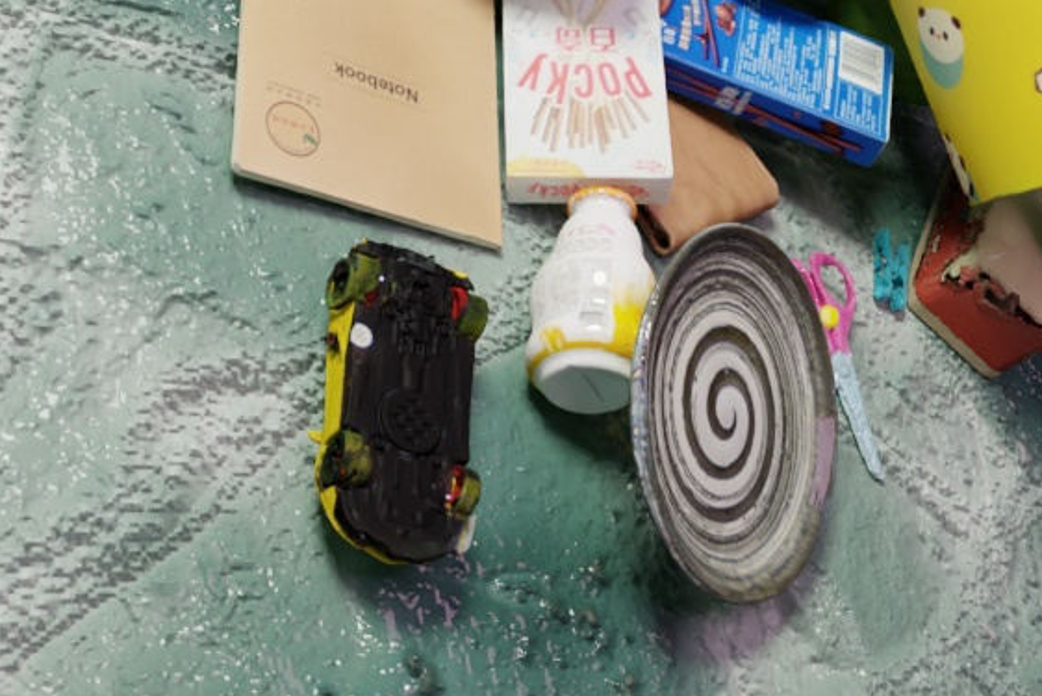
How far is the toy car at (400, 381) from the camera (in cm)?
72.8
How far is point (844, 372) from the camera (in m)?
0.94
